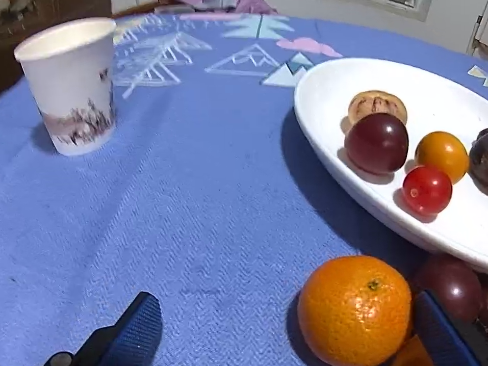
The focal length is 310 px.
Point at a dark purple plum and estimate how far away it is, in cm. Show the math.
Pixel: (375, 142)
Edge pixels: (344, 138), (408, 149)
Apparent size = √((408 − 344)² + (149 − 138)²) = 65 px
Real size ≈ 3.9 cm
Distance = focal length × real size ÷ apparent size = 310 × 3.9 ÷ 65 = 18.6 cm
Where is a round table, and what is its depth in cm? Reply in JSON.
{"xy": [199, 199], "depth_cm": 17.4}
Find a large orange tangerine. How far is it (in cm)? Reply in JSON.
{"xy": [353, 311], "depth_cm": 10.4}
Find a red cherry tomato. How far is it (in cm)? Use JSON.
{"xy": [427, 189], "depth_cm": 16.1}
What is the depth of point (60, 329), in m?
0.107
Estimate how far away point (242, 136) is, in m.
0.221
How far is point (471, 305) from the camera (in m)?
0.118
